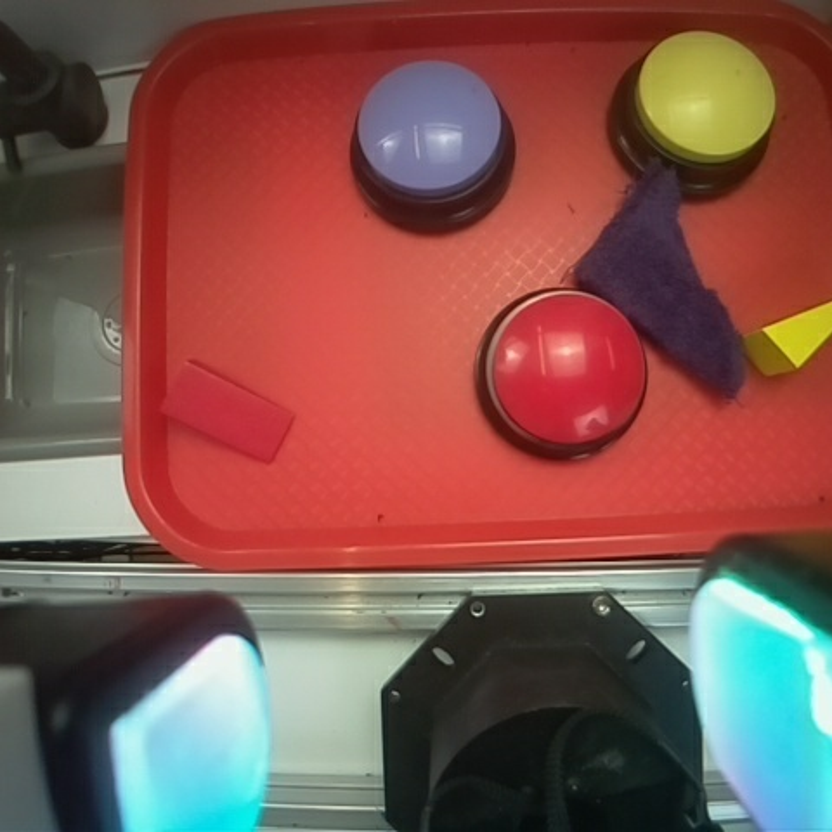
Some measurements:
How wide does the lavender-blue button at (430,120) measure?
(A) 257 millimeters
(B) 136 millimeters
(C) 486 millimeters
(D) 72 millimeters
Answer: (D) 72 millimeters
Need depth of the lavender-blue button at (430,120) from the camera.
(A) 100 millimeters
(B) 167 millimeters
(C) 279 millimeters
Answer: (C) 279 millimeters
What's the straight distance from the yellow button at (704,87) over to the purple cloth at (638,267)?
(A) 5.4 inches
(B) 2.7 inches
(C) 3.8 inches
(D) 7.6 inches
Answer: (C) 3.8 inches
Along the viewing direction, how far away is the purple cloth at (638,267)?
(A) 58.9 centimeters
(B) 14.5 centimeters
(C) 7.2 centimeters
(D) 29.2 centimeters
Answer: (D) 29.2 centimeters
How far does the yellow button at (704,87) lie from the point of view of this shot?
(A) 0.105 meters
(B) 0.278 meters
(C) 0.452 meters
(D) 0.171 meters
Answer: (B) 0.278 meters
